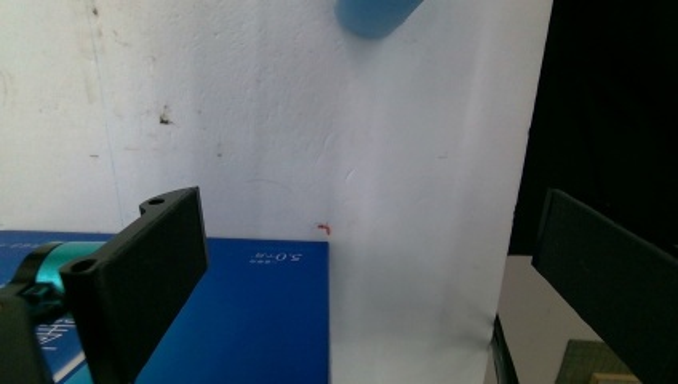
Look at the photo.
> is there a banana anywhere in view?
no, there isn't
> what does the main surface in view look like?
it's a white board with some small dark marks and scuffs on it.
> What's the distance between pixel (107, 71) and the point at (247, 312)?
0.184 m
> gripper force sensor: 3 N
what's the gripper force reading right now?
3 N
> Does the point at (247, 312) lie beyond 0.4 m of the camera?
No
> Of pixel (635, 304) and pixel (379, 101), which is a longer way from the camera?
Pixel (379, 101)
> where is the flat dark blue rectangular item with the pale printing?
it's lying on the white surface, partly behind the left gripper finger.
